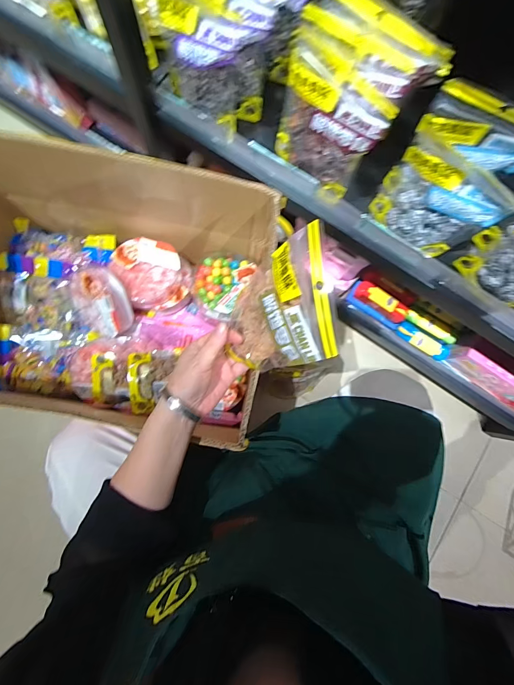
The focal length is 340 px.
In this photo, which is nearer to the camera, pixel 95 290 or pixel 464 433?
pixel 95 290

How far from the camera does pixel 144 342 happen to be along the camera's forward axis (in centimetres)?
73.1

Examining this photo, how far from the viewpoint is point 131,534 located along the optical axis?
368mm

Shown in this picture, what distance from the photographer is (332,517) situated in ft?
1.477

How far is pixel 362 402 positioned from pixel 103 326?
0.536m

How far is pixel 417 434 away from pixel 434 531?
20.85 inches

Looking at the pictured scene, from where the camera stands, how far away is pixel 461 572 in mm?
795

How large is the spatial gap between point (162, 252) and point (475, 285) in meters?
0.550

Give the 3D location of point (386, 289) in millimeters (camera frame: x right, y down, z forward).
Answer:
(242, -99, 644)

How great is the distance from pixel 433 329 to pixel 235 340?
1.471 ft

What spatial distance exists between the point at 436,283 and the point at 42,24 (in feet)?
2.066

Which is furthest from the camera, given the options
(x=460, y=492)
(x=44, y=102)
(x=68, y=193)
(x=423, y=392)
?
(x=460, y=492)

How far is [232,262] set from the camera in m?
0.715

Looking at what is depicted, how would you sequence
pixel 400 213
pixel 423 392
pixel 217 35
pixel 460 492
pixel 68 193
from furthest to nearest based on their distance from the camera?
pixel 460 492
pixel 68 193
pixel 423 392
pixel 400 213
pixel 217 35

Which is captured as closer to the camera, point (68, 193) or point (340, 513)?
point (340, 513)

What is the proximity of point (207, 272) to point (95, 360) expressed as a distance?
27.3 cm

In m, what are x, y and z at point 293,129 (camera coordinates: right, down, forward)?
(0.044, -0.258, 0.417)

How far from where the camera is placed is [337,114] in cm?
35.1

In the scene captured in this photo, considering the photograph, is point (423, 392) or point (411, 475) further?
point (423, 392)

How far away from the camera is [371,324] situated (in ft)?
2.338

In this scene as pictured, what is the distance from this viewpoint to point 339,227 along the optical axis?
1.583ft

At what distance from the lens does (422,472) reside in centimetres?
44.7

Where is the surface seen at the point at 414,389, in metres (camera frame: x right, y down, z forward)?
(0.239, 0.071, 0.521)
